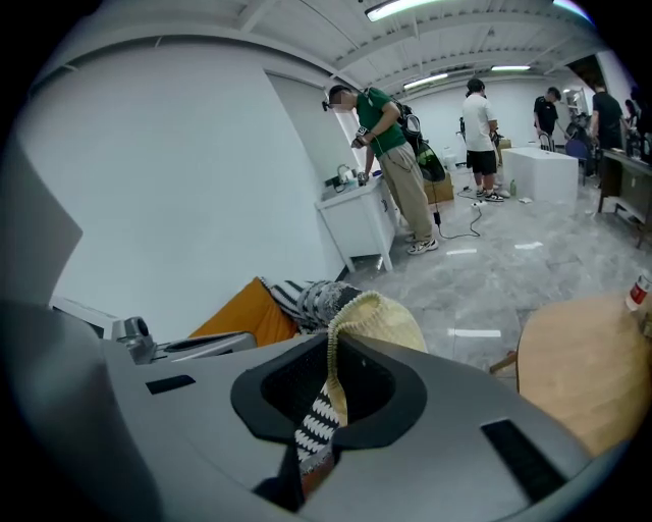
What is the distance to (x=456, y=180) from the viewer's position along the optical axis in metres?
2.585

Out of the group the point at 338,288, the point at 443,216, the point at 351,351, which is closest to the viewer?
the point at 351,351

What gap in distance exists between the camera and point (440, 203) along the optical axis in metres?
2.051

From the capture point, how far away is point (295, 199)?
1.145m

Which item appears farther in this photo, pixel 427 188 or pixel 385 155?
pixel 427 188

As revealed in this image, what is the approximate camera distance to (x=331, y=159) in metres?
1.873

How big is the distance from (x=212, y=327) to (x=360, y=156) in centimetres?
311.0

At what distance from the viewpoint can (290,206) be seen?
110.5 centimetres

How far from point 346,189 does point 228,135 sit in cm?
109.8

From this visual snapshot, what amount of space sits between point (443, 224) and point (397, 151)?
1.095 meters

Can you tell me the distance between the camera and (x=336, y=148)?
1982 mm

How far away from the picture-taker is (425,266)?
1.213 metres

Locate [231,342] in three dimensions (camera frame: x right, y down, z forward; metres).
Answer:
(-0.097, 0.077, 0.122)

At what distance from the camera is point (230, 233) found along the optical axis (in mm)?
765

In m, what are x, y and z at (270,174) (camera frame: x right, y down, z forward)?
(-0.452, -0.620, 0.968)

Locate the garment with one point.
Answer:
[385,321]

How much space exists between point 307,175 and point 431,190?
199.4 centimetres

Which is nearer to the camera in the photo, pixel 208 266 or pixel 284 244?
pixel 208 266
